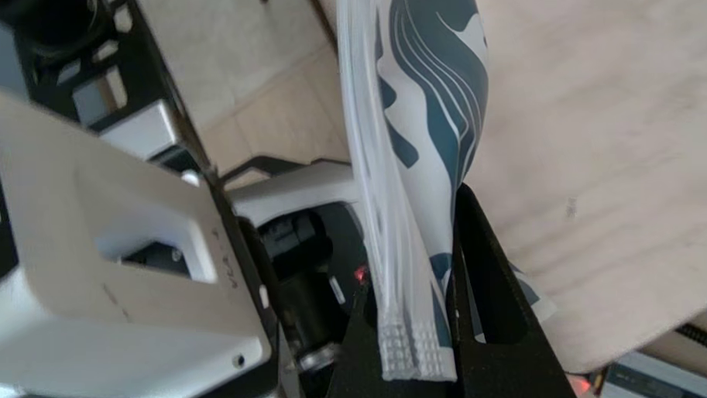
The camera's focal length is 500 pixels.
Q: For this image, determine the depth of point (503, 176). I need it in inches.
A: 9.9 in
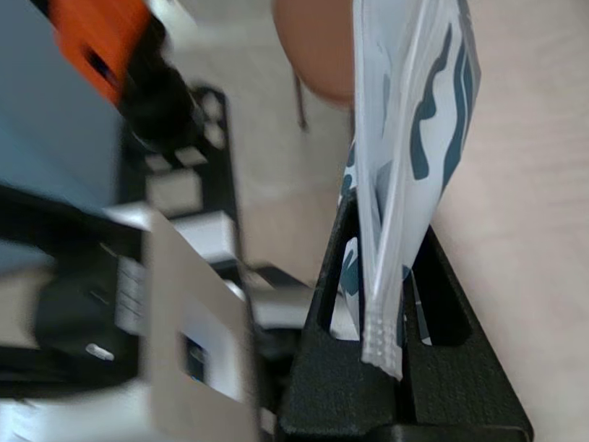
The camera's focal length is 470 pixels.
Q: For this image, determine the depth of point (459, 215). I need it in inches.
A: 12.9 in
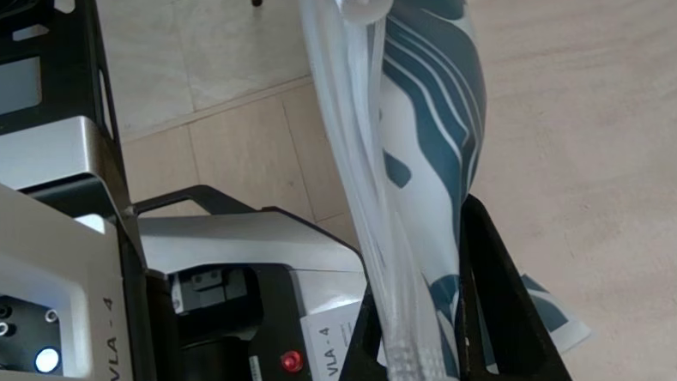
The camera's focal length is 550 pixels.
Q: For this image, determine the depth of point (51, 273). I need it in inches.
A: 13.8 in
